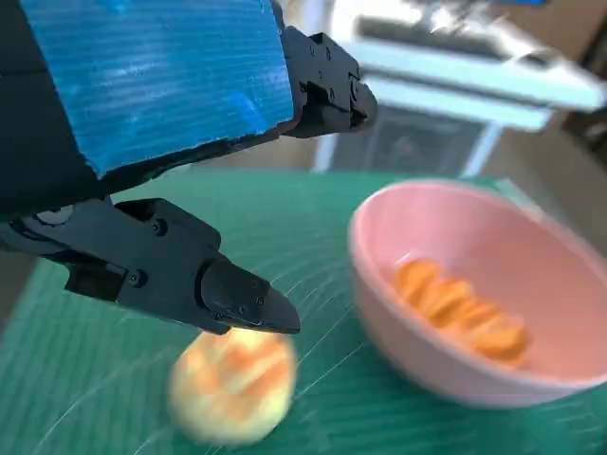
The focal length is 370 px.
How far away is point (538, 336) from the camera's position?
28.8 cm

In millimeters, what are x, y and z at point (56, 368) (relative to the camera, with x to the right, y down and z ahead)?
(-163, 92, 244)

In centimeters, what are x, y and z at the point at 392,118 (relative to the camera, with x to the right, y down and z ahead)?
(31.3, -39.1, 129.4)

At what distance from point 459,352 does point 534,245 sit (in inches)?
6.90

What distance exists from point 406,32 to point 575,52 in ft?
7.018

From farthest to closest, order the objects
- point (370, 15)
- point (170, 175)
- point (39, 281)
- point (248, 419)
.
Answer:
1. point (370, 15)
2. point (170, 175)
3. point (39, 281)
4. point (248, 419)

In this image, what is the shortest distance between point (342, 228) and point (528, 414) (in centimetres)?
23.2

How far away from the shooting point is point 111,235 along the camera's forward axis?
74 mm

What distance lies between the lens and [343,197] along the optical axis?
1.518ft

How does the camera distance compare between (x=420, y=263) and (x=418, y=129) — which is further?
(x=418, y=129)

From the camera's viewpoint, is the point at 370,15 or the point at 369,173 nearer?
the point at 369,173

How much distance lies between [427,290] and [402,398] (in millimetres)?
82

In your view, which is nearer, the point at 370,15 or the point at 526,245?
the point at 526,245

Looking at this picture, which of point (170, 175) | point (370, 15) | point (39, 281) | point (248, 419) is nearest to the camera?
point (248, 419)

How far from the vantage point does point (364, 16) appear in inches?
43.74

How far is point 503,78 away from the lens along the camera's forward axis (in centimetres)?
92.4

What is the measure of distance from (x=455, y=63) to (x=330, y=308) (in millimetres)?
841

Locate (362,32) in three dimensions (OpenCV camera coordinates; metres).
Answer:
(0.159, -0.518, 0.970)

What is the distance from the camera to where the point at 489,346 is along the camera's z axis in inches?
9.95

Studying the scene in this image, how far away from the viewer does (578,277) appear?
11.12 inches

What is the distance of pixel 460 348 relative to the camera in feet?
0.634

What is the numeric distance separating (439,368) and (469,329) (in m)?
0.072

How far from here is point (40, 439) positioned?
0.696ft
